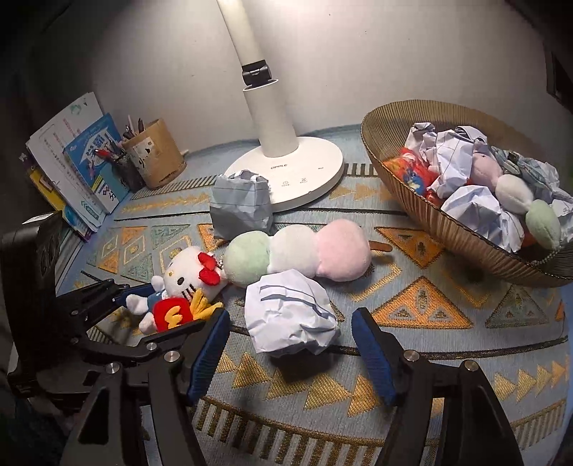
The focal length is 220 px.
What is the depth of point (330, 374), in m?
0.125
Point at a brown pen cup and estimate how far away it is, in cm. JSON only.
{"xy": [154, 158], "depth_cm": 31.9}
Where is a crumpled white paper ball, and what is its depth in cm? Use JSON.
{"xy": [292, 319], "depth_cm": 11.4}
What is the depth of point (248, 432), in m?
0.110
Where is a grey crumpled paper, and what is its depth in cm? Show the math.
Location: (242, 208)
Edges: (210, 210), (270, 199)
Size in the image = √((270 − 210)² + (210 − 199)²) = 61 px
Actual size ≈ 5.5 cm
Distance = focal length × actual size ÷ size in the image = 220 × 5.5 ÷ 61 = 19.8 cm
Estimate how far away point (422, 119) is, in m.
0.205
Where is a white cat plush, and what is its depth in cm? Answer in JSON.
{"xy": [186, 283], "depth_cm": 15.6}
